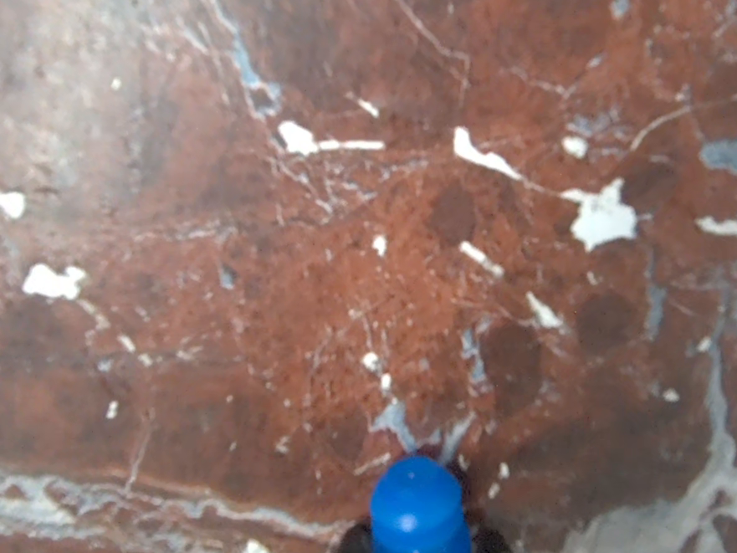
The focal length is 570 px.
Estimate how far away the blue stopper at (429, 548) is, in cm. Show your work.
Physical size ≈ 1.5 cm
Edge pixels: (373, 551), (470, 546)
Size in pixels = sqrt((470 - 373)^2 + (551 - 546)^2) = 97 px
Depth = focal length * physical size / size in pixels = 570 * 1.5 / 97 = 8.8 cm
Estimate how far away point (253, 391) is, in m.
0.089
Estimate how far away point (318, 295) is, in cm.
8.6
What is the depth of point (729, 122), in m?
0.083
